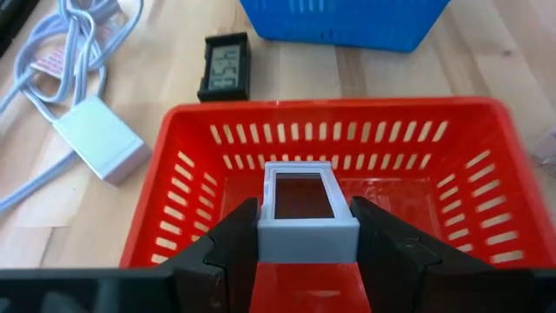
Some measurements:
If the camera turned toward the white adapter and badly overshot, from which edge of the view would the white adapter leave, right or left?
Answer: right
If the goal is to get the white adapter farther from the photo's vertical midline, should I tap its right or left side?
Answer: right
